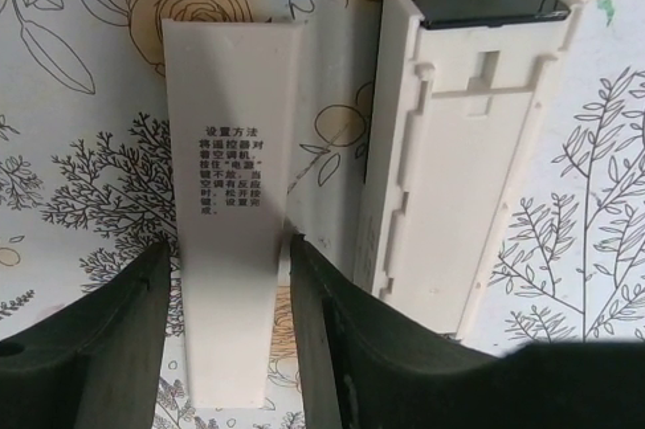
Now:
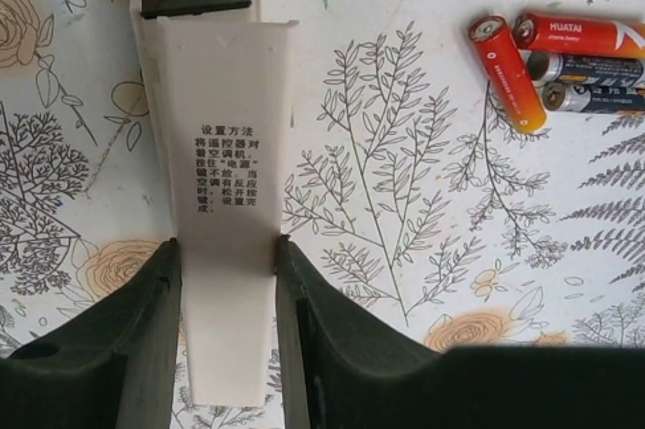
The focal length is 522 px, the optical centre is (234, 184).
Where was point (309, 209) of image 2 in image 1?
[508, 266]
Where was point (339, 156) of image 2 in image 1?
[565, 207]
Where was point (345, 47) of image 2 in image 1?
[616, 75]
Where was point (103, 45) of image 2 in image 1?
[321, 60]
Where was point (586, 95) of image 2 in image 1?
out of view
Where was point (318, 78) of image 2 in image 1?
[569, 113]
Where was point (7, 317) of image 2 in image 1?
hidden
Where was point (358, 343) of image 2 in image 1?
on the gripper
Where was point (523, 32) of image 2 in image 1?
out of view
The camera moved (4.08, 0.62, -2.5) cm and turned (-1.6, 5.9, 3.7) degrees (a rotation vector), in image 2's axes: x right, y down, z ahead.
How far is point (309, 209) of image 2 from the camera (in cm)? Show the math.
Match in image 1: (508, 266)
Lens distortion: small
With the camera's turn undone = (508, 266) rotated by (1.6, -5.9, -3.7) degrees = (446, 232)
Disparity in x = 446 - 309 = 137 px
Pixels from centre = 446 - 234 = 212 px
Depth = (focal length × move right - pixels from centre × move ahead) / disparity = (522 × 4.08 - 212 × (-2.5)) / 137 = (2129.76 - (-530)) / 137 = 2659.76 / 137 = 19.4 cm
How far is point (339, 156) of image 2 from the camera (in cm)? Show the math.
Match in image 1: (565, 207)
Lens distortion: small
With the camera's turn undone = (565, 207) rotated by (1.6, -5.9, -3.7) degrees = (494, 173)
Disparity in x = 494 - 339 = 155 px
Pixels from centre = 494 - 234 = 260 px
Depth = (focal length × move right - pixels from centre × move ahead) / disparity = (522 × 4.08 - 260 × (-2.5)) / 155 = (2129.76 - (-650)) / 155 = 2779.76 / 155 = 17.9 cm
